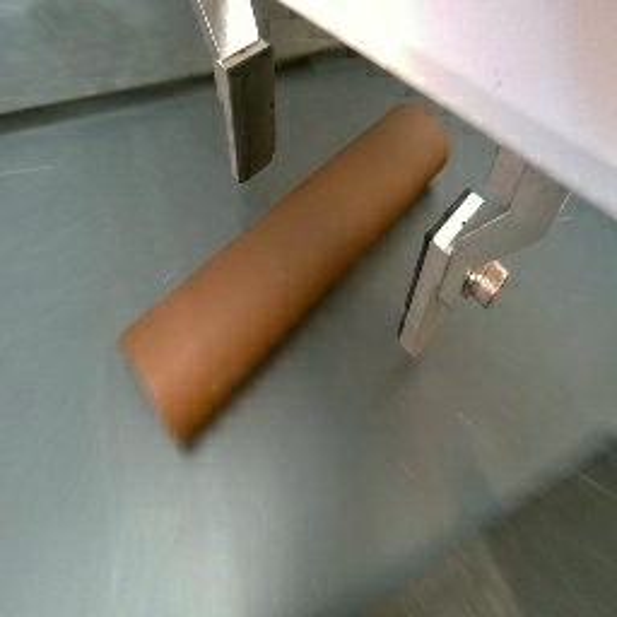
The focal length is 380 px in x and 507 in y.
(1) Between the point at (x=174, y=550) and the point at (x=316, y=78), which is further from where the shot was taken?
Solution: The point at (x=316, y=78).
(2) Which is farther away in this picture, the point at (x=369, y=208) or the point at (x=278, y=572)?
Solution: The point at (x=369, y=208).
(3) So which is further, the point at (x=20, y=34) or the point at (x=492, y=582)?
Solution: The point at (x=20, y=34).
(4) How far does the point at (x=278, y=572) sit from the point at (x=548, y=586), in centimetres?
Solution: 7.0 centimeters.
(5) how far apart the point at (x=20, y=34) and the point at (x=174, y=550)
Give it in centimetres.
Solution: 20.2 centimeters.
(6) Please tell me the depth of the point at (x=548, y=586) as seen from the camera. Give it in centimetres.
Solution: 9.5 centimeters.
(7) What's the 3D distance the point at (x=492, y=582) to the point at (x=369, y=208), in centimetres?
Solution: 10.1 centimeters.
